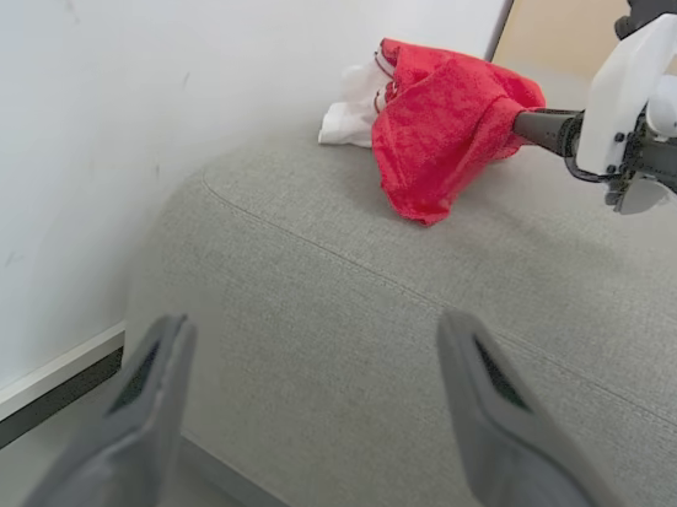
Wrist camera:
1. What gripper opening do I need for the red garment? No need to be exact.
0.11 m
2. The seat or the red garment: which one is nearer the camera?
the seat
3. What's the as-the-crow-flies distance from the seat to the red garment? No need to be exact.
0.21 m
